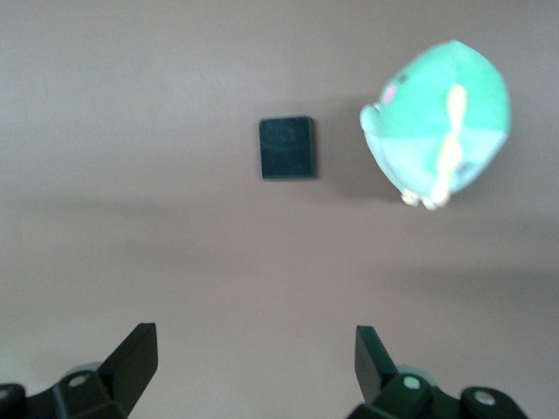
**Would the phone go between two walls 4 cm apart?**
no

